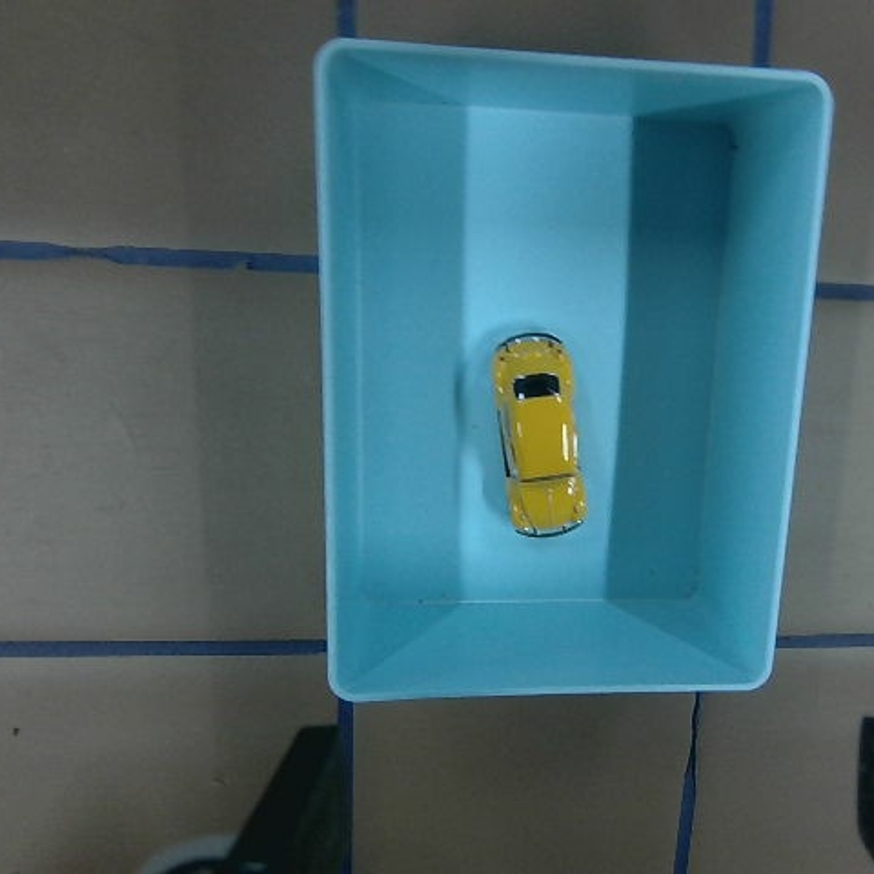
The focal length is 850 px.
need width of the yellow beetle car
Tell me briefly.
Around 0.043m across.
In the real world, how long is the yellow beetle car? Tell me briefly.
About 0.122m.
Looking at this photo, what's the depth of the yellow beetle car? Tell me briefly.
Estimated at 0.489m.
